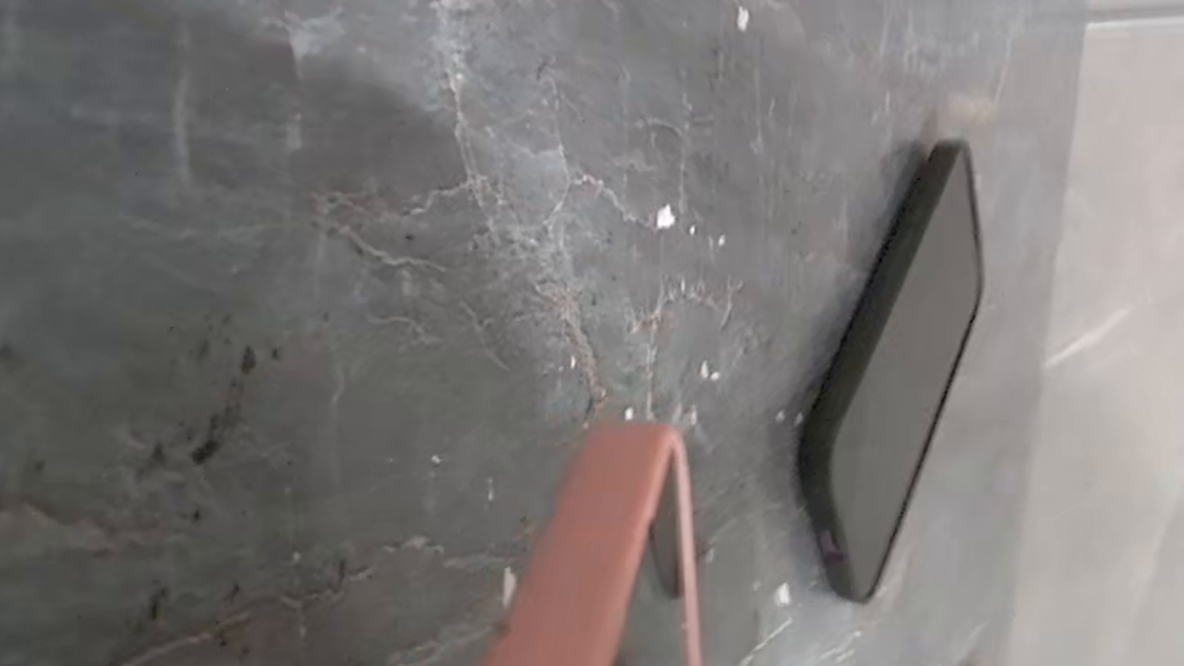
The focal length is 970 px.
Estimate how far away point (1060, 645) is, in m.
0.640
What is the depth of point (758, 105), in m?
0.226
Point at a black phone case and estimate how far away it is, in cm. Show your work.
Position in the image: (945, 164)
Edges: (823, 565), (967, 149)
Apparent size = √((967 - 823)² + (565 - 149)²) = 440 px
Physical size ≈ 15.1 cm
Distance from the camera = focal length · physical size / apparent size = 970 · 15.1 / 440 = 33.3 cm
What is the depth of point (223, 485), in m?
0.114
